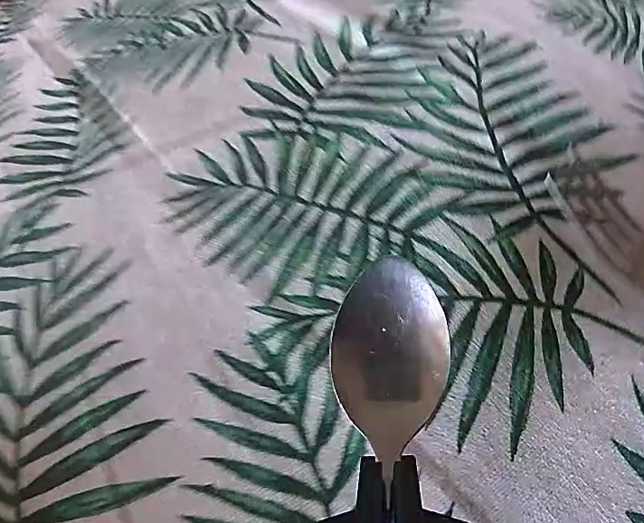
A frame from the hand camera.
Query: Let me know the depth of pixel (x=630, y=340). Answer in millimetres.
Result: 151mm
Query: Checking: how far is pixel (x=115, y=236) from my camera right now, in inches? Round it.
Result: 8in
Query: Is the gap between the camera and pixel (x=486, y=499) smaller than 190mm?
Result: Yep
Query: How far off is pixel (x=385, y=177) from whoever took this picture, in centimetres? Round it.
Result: 20cm
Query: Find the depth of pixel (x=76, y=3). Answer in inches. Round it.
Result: 13in
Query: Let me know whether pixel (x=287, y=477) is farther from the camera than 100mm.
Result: Yep
